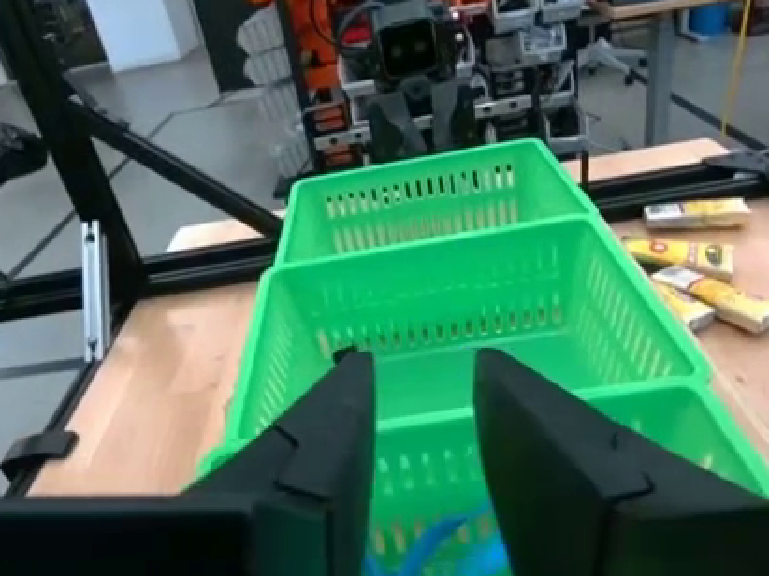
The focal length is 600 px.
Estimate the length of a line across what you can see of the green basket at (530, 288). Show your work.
Physical size ≈ 15.2 cm
Opposite edges: (246, 348), (654, 297)
Size in the image = √((654 − 246)² + (348 − 297)²) = 411 px
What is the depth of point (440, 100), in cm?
44.4
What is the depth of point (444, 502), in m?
0.198
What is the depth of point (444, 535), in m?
0.199
